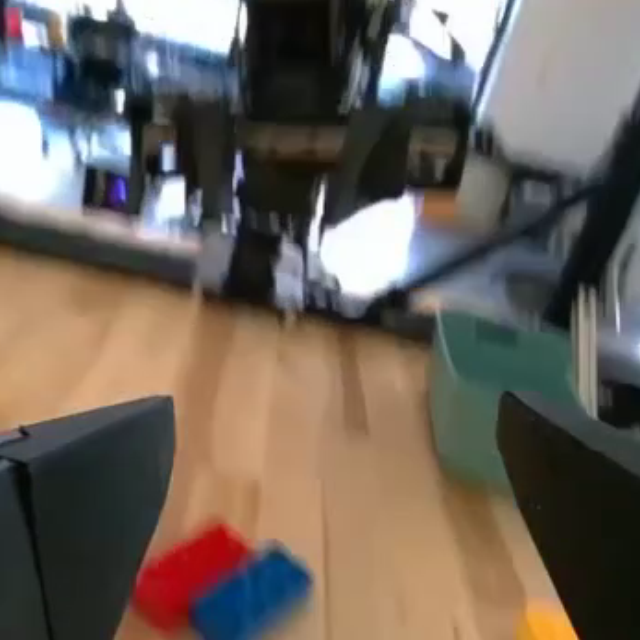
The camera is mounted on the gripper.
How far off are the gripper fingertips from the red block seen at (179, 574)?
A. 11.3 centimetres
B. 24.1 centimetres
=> B. 24.1 centimetres
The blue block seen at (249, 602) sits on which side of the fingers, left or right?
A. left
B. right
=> A. left
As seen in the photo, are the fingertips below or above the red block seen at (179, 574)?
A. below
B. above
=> B. above
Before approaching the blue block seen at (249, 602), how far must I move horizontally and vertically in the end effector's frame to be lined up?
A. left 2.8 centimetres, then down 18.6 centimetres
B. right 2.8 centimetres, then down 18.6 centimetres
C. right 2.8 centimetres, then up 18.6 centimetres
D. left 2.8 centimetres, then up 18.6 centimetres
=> A. left 2.8 centimetres, then down 18.6 centimetres
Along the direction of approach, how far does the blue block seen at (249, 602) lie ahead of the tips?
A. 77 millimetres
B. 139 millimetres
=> B. 139 millimetres
